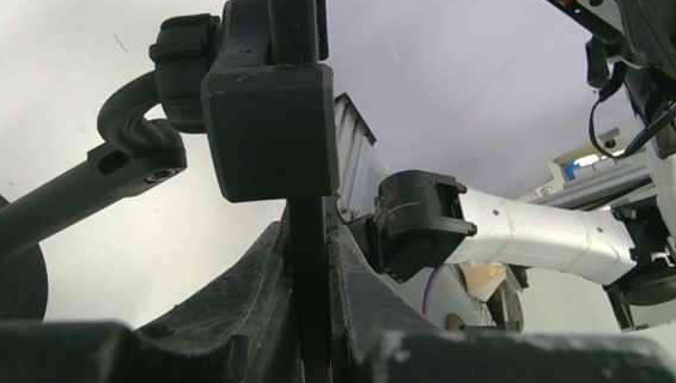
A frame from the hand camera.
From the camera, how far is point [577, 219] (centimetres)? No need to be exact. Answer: It's about 52 centimetres away.
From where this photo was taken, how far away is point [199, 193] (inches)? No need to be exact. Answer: Approximately 16 inches.
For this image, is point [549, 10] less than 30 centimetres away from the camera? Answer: No.
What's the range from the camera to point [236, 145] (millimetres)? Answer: I'd say 88 millimetres.
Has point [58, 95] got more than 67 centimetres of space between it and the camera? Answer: No.
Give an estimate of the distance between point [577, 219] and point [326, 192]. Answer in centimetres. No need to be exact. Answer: 49 centimetres
